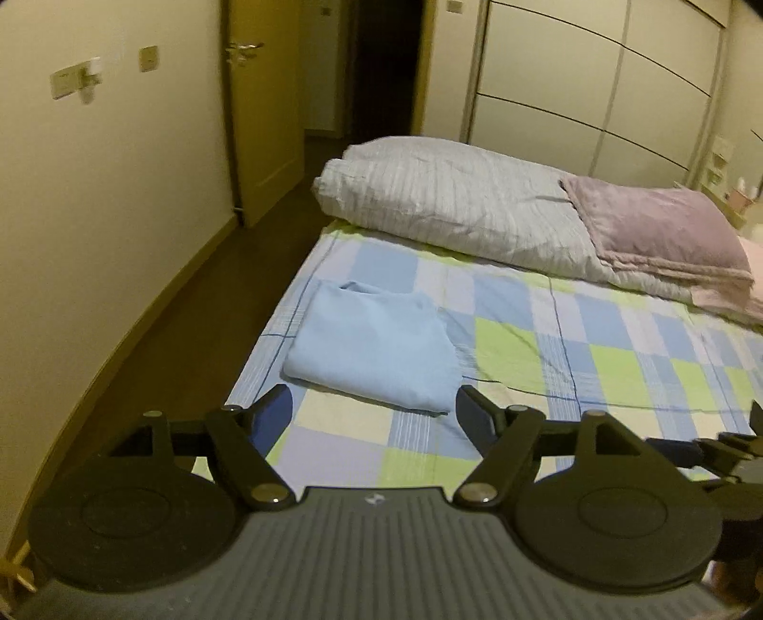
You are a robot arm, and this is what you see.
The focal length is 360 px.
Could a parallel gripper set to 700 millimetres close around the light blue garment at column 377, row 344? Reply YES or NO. YES
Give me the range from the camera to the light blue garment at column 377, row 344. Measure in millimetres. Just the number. 598
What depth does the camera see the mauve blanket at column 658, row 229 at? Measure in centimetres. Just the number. 82.5
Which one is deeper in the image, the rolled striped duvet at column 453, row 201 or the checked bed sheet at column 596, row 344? rolled striped duvet
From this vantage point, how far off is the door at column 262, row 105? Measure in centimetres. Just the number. 166.4
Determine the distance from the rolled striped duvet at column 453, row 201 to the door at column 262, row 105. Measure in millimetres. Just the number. 1396
